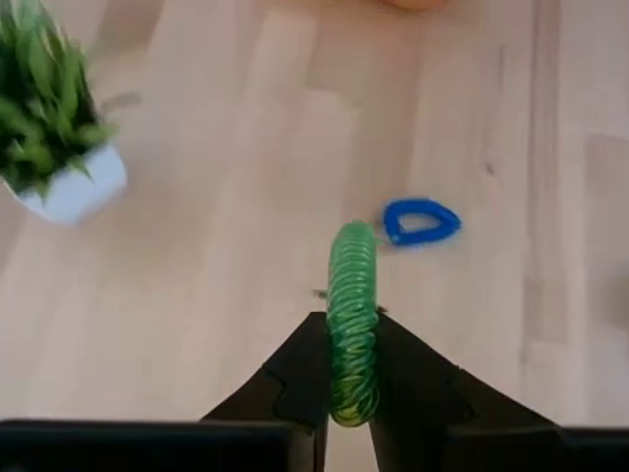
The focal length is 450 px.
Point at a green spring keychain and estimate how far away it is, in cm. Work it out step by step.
Position in the image: (354, 323)
Endpoints: (350, 223), (353, 426)
Size in the image = √((353 - 350)² + (426 - 223)²) = 203 px
True size ≈ 4.5 cm
Distance = focal length × true size / size in the image = 450 × 4.5 / 203 = 10.0 cm
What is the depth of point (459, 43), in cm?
39.4
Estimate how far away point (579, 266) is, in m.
0.34
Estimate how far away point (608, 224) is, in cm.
34.6
